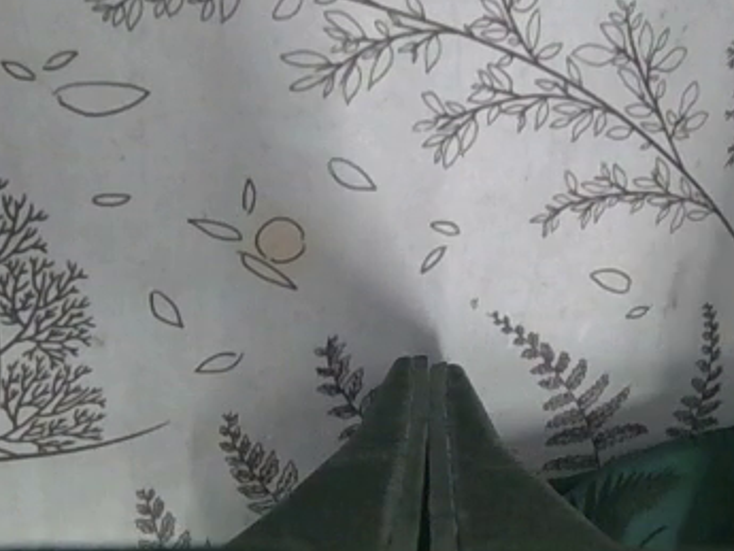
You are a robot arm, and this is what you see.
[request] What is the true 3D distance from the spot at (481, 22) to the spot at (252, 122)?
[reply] 3.6 centimeters
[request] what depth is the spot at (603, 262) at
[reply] 15.4 centimeters
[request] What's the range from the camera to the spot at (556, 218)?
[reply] 14.8 centimeters
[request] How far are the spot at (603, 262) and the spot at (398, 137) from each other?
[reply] 4.4 centimeters
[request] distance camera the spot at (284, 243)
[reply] 13.7 centimeters
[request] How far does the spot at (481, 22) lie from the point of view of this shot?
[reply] 13.2 centimeters
